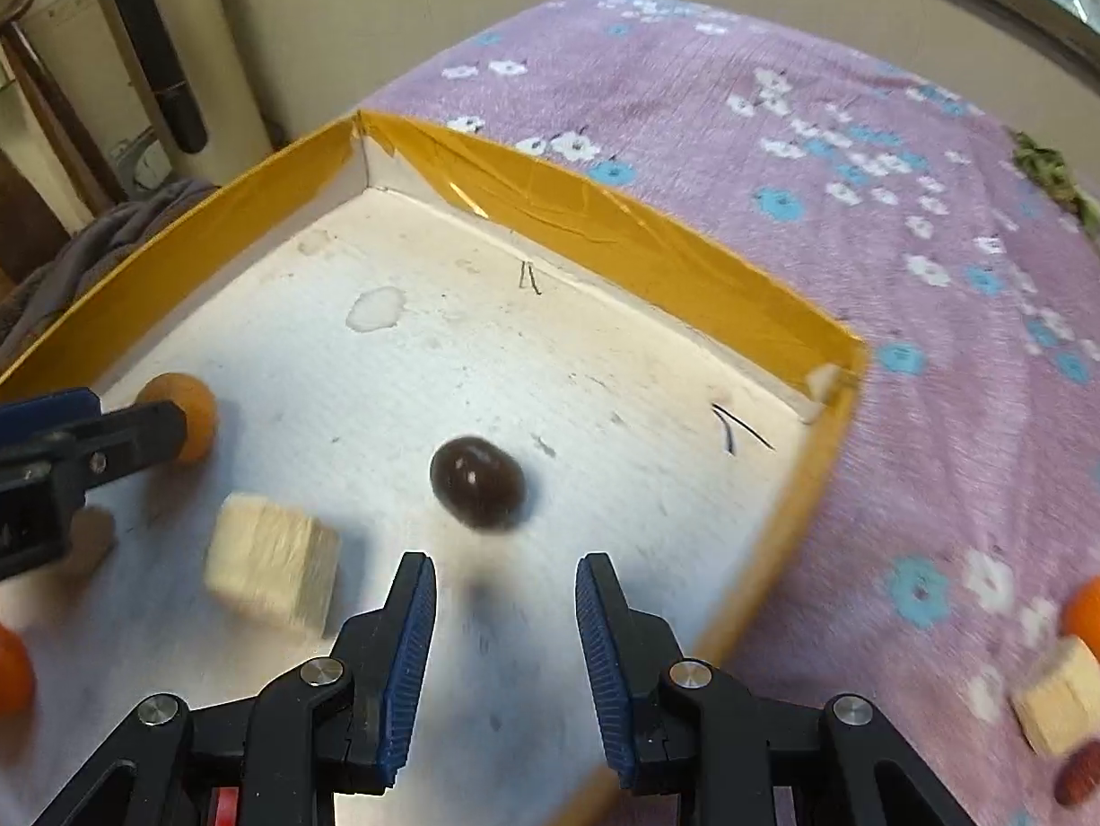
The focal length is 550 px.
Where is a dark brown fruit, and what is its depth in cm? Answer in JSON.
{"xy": [476, 480], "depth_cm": 14.2}
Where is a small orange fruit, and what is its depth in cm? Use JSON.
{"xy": [187, 391], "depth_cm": 15.7}
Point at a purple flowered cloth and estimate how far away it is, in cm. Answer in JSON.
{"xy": [935, 590], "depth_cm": 12.4}
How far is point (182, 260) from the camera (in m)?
0.190
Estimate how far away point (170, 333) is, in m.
0.202
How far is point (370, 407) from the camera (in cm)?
17.8
